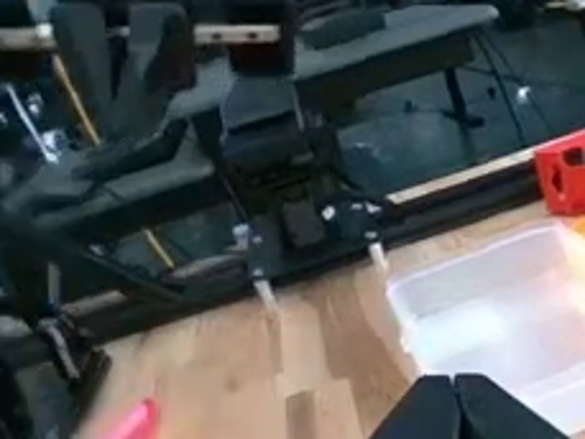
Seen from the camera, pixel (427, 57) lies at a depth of 1111 mm.
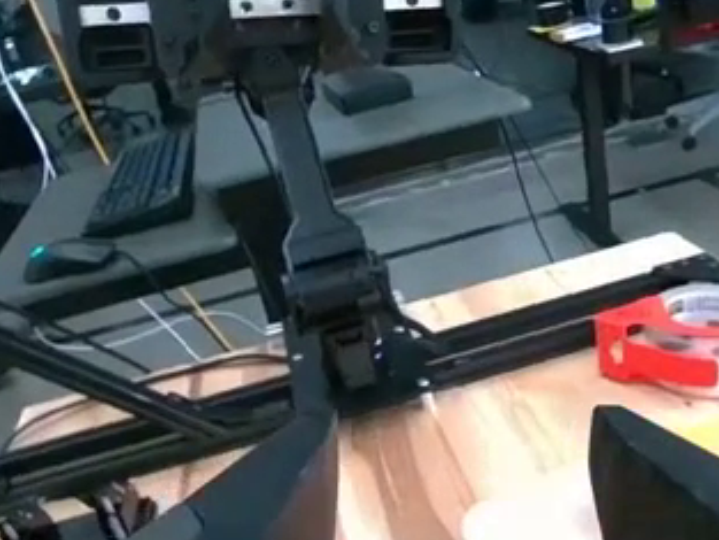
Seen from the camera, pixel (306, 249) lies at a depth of 634 mm.
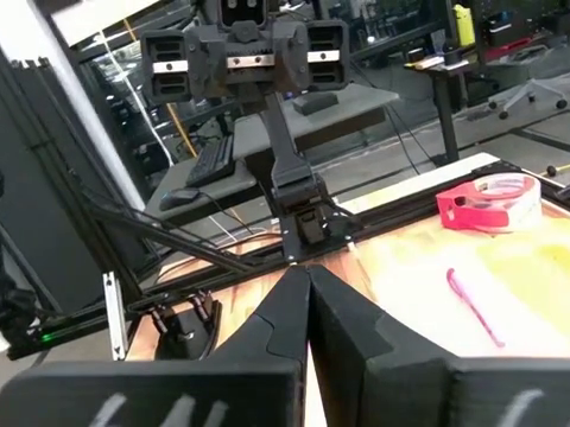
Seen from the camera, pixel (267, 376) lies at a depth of 34 mm.
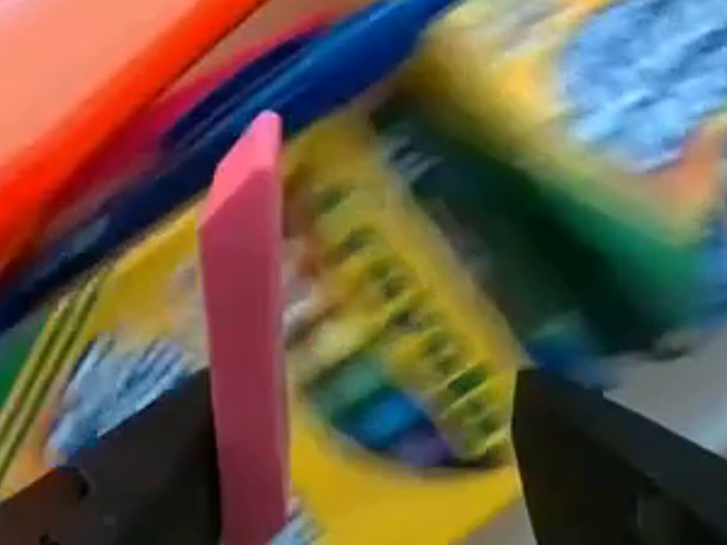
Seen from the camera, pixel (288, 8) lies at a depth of 130 mm.
